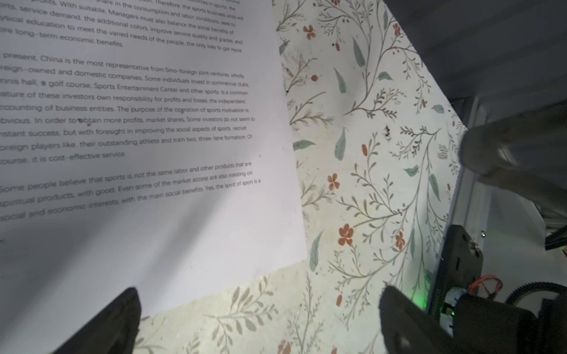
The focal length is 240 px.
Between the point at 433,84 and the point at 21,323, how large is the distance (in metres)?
0.436

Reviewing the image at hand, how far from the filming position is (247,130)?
0.593 feet

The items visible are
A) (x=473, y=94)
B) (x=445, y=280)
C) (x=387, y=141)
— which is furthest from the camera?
(x=473, y=94)

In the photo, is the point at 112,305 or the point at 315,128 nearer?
the point at 112,305

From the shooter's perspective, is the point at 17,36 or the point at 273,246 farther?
the point at 273,246

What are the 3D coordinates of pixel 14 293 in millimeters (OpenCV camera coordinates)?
(-127, 51, 105)

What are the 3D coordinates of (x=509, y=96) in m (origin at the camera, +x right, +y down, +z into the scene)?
(0.333, -0.115, 0.393)

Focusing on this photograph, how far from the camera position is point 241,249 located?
0.171m

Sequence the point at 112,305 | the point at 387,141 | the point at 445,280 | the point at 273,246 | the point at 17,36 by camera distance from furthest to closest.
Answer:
1. the point at 445,280
2. the point at 387,141
3. the point at 273,246
4. the point at 17,36
5. the point at 112,305

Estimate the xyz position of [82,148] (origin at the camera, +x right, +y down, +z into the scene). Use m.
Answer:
(-0.112, -0.015, 0.122)

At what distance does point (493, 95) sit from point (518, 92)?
0.086 feet

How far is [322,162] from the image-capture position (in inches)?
8.66

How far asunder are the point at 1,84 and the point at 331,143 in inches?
8.74

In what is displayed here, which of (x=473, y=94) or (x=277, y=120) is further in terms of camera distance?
(x=473, y=94)

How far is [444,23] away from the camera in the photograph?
356 mm

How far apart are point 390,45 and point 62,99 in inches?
12.66

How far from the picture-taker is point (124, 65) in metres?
0.136

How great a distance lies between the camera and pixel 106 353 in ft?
0.238

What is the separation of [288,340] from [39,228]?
17.1 centimetres

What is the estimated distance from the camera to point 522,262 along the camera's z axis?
431 millimetres

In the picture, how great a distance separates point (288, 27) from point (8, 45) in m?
0.189

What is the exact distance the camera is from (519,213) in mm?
446

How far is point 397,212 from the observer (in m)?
0.273
